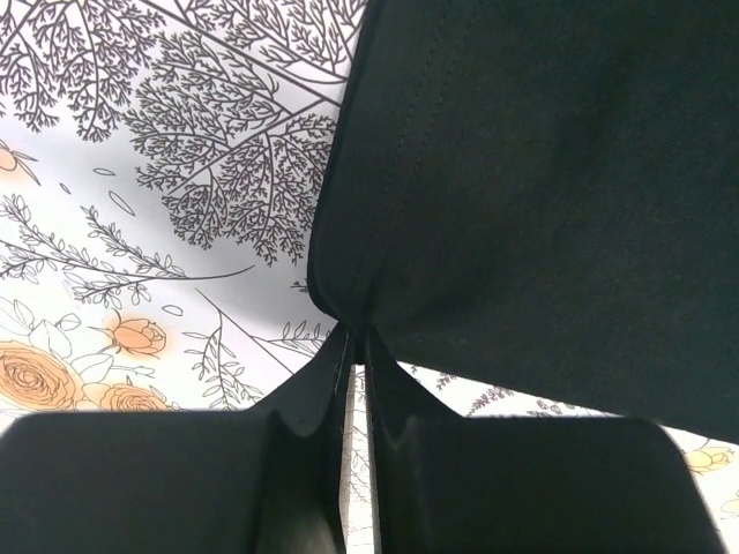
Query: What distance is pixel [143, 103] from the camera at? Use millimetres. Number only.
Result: 114
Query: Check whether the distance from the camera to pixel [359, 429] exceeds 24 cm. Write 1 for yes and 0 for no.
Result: 0
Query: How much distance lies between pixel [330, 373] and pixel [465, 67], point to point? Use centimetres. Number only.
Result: 8.0
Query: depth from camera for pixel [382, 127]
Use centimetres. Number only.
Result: 11.8
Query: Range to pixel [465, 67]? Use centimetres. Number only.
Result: 10.9
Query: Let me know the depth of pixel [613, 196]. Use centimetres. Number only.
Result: 12.4
